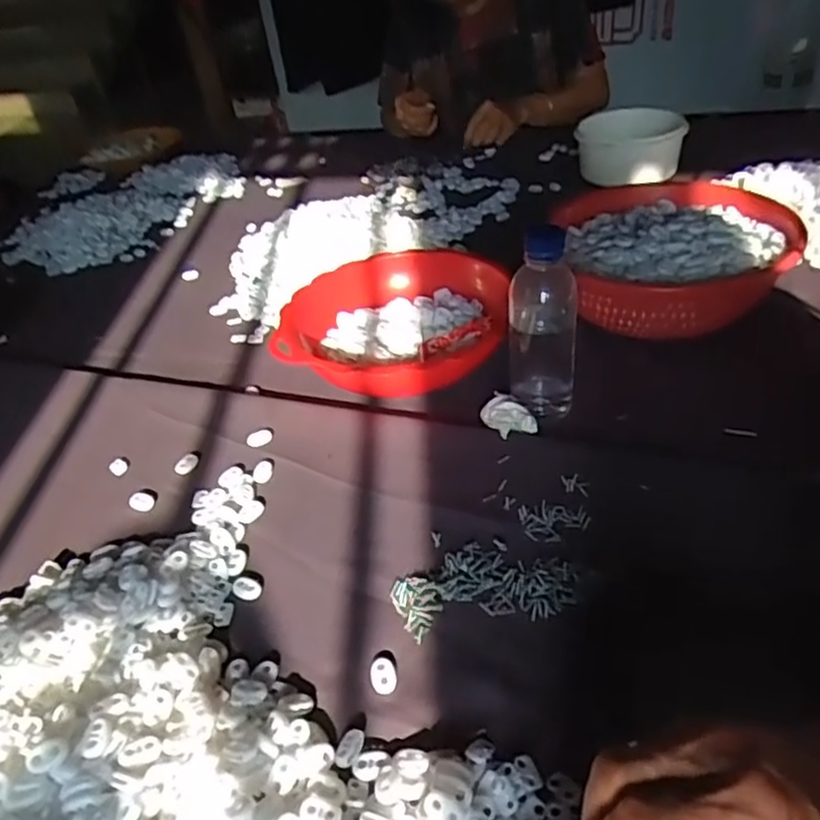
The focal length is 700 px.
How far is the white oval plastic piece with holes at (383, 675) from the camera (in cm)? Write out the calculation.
Edge pixels: (382, 654), (382, 696)
Physical size ≈ 2.6 cm
Apparent size = 696 − 654 = 42 px
Distance from the camera = focal length × physical size / apparent size = 700 × 2.6 / 42 = 43.3 cm
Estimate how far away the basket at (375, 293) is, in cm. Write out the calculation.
Edge pixels: (271, 334), (505, 334)
Physical size ≈ 24.5 cm
Apparent size = 505 − 271 = 234 px
Distance from the camera = focal length × physical size / apparent size = 700 × 24.5 / 234 = 73.3 cm
